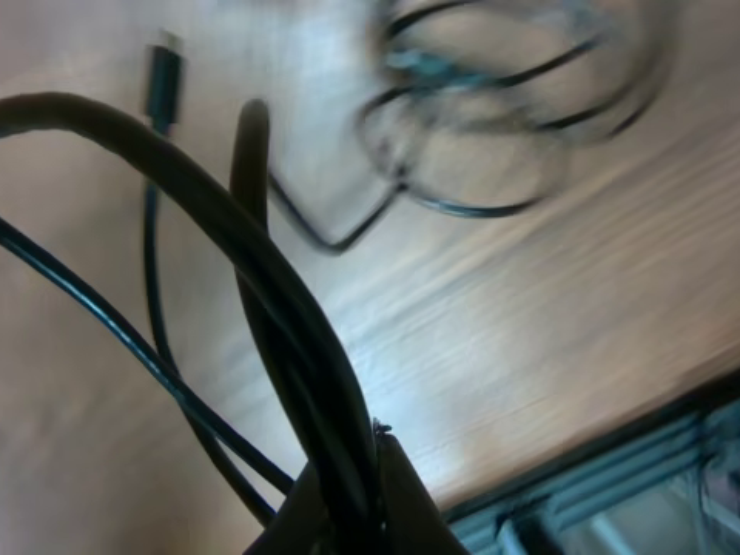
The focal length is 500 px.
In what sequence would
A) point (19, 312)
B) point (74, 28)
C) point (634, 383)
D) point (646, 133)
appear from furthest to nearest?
point (634, 383) > point (646, 133) > point (19, 312) > point (74, 28)

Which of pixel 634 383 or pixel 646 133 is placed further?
pixel 634 383

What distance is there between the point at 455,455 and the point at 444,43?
26.8 cm

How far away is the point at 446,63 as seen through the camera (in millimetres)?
251

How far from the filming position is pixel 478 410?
0.35 meters

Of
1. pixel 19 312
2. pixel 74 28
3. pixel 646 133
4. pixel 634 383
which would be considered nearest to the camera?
pixel 74 28

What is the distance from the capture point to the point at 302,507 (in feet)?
0.21

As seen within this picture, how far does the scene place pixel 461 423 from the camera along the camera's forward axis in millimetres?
347

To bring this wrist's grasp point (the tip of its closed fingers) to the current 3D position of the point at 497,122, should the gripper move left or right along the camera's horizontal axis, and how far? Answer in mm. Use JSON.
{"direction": "right", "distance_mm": 70}

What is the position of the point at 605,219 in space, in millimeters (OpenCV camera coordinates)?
(144, -35, 306)

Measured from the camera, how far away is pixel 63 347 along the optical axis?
0.27 meters

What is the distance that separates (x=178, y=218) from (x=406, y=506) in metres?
0.22

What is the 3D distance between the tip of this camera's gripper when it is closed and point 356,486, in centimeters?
2.3

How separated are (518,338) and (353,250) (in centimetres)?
12.9

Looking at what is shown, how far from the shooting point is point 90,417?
0.29 m

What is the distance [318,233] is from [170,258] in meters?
0.08

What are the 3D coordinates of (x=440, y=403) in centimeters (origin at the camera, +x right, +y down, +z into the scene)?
(4.7, 8.4, 33.6)

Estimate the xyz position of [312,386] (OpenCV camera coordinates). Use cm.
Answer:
(-0.8, 1.6, 7.2)

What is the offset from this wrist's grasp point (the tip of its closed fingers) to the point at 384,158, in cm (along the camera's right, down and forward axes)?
(0.9, -9.7, 16.8)

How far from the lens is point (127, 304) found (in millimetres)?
265

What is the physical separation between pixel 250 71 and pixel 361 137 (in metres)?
0.06

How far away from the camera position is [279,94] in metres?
0.24

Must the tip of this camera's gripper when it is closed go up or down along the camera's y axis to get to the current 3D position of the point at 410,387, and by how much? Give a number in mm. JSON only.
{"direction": "down", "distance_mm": 38}

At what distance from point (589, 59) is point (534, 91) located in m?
0.03

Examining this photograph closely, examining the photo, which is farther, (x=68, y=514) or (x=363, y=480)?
(x=68, y=514)

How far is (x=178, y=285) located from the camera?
267 millimetres

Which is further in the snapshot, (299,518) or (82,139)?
(82,139)
